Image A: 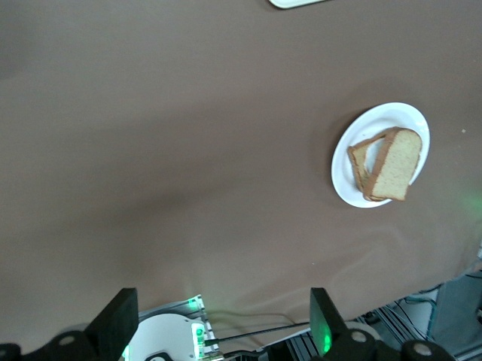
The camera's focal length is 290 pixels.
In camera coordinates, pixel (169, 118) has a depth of 47 centimetres.
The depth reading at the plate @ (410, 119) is 57 centimetres.
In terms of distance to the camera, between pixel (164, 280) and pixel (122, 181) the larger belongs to pixel (164, 280).
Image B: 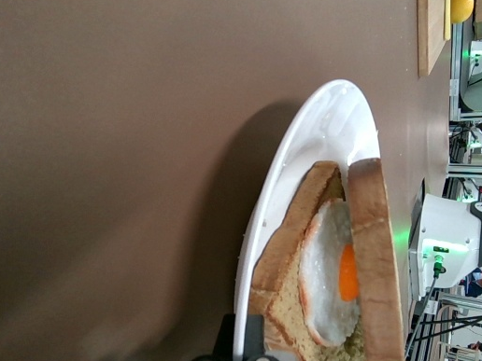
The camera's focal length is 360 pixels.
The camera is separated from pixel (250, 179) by 19 centimetres.
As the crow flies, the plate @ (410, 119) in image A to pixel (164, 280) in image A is 59 centimetres.
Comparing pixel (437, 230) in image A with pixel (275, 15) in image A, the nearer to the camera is pixel (275, 15) in image A.
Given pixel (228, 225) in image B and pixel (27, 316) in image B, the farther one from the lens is pixel (228, 225) in image B.
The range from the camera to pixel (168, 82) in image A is 45 centimetres.
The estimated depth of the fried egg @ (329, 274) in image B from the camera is 20 centimetres.
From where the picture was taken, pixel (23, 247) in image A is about 50 centimetres away.
